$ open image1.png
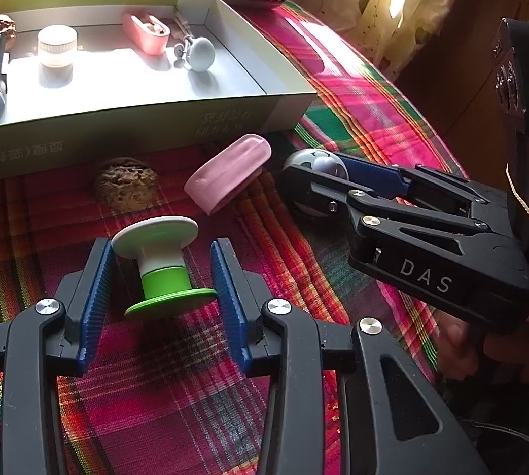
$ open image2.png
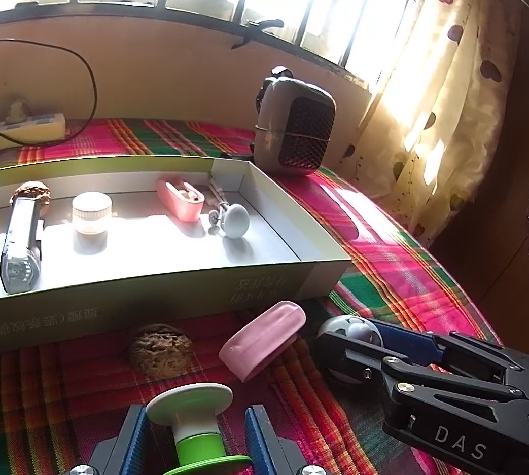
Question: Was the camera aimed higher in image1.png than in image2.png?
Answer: No.

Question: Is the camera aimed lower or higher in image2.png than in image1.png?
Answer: Higher.

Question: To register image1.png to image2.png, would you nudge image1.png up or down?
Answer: Down.

